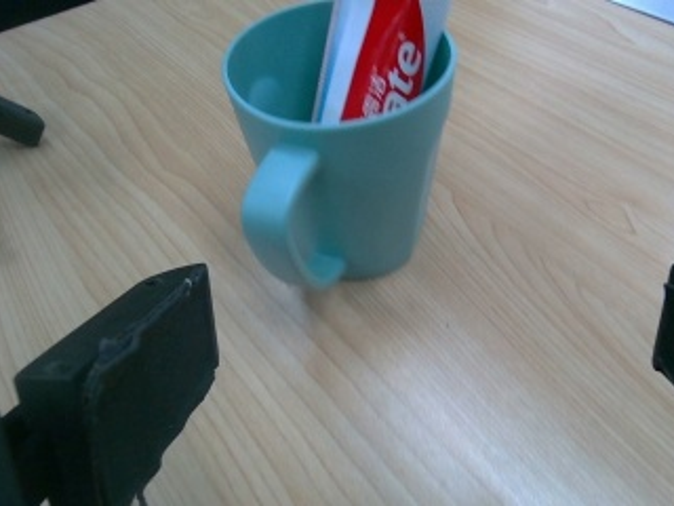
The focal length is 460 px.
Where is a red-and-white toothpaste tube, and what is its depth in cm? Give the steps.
Position in the image: (380, 57)
Edges: (325, 50), (427, 70)
Size in pixels = √((427 − 325)² + (70 − 50)²) = 104 px
Real size ≈ 4.1 cm
Depth = focal length × real size / size in pixels = 460 × 4.1 / 104 = 18.1 cm
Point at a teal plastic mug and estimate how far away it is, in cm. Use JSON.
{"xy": [354, 159], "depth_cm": 15.2}
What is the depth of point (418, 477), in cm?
17.5
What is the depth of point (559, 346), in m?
0.204
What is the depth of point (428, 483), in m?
0.174
